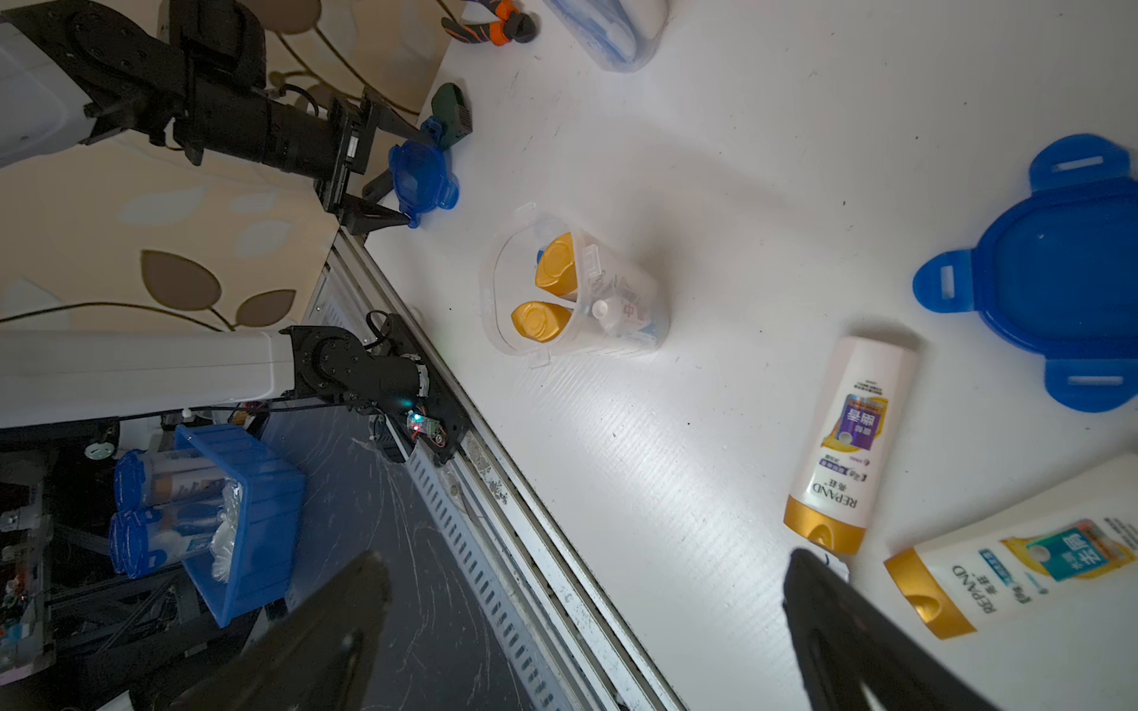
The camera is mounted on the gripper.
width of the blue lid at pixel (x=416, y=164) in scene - 7 centimeters
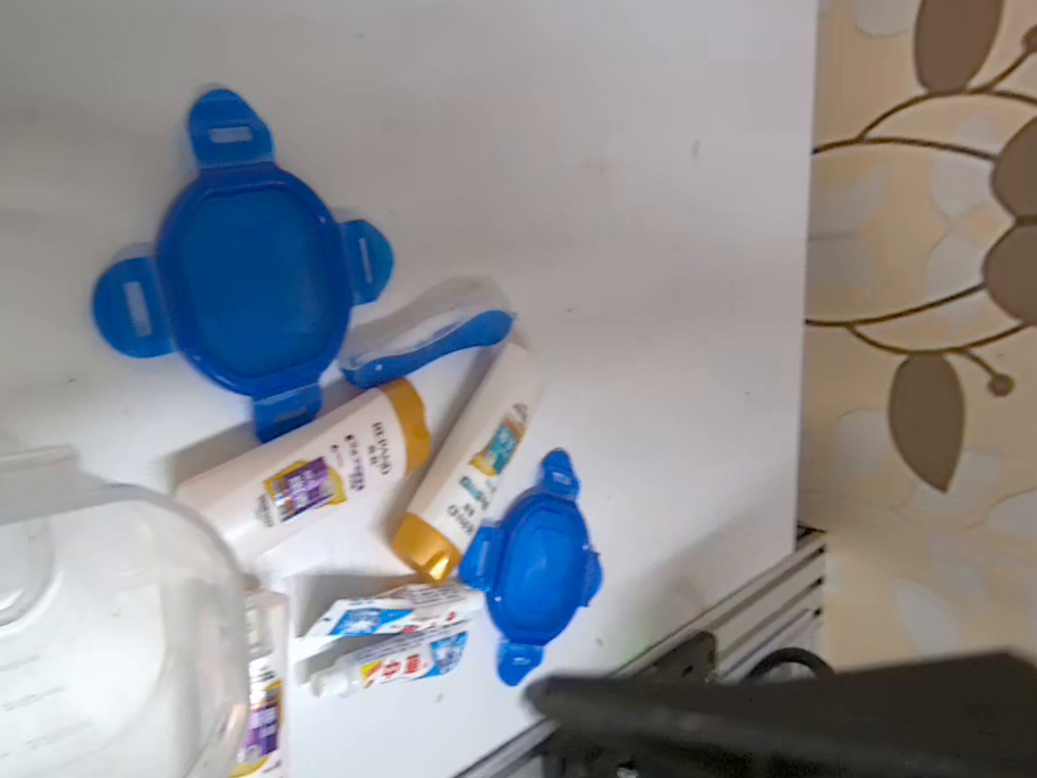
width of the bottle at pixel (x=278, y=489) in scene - 4 centimeters
